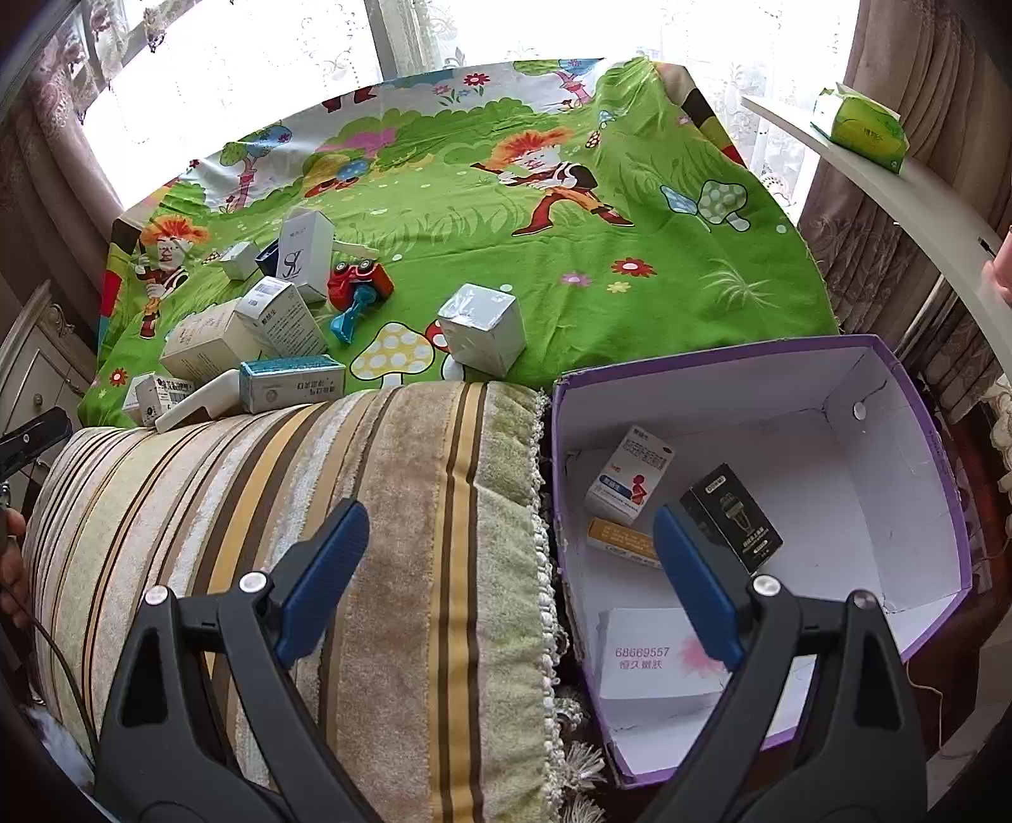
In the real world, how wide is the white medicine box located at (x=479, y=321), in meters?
Around 0.059m
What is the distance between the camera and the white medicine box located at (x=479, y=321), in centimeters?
Around 22.0cm
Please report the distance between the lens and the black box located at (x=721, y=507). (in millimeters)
Around 246mm
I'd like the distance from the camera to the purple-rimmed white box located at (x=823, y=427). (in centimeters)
Around 30.1cm
